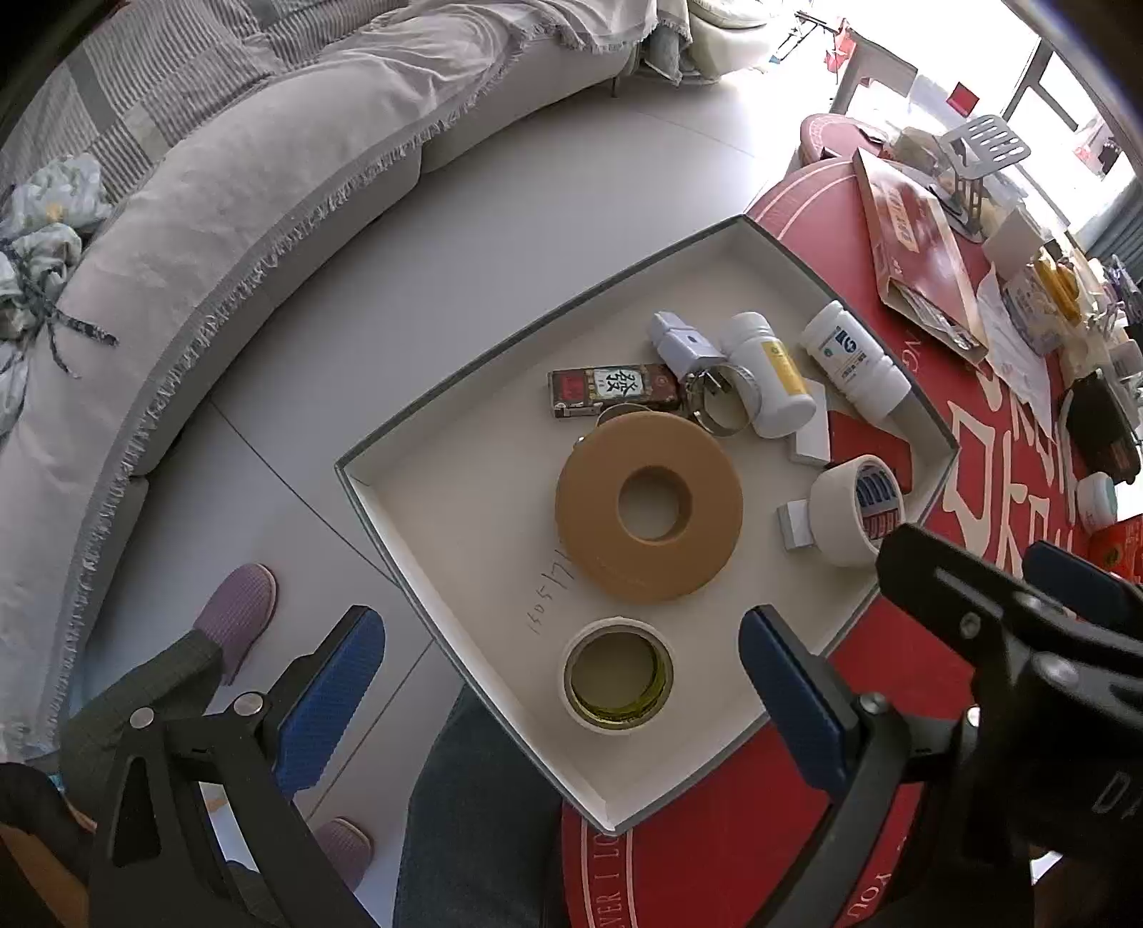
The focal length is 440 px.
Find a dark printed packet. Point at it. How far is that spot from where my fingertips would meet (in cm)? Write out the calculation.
Where the fingertips would meet: pixel (560, 602), depth ≈ 13.1 cm
Dark printed packet: pixel (611, 390), depth ≈ 21.4 cm
Ahead = object depth - fingertip depth = 21.4 - 13.1 = 8.3 cm
Right of the fingertips ≈ 2.6 cm
Down from the fingertips ≈ -8.3 cm
Distance = √(ahead² + right² + down²) = √(8.3² + 2.6² + (-8.3)²) = 12.0 cm
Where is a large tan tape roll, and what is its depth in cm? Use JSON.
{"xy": [647, 507], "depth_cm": 20.1}
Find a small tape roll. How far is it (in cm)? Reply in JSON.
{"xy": [619, 675], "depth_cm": 18.5}
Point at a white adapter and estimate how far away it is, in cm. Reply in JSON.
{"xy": [679, 340], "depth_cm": 20.6}
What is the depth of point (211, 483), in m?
0.66
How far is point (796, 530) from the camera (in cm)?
19.3
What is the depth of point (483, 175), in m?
0.89
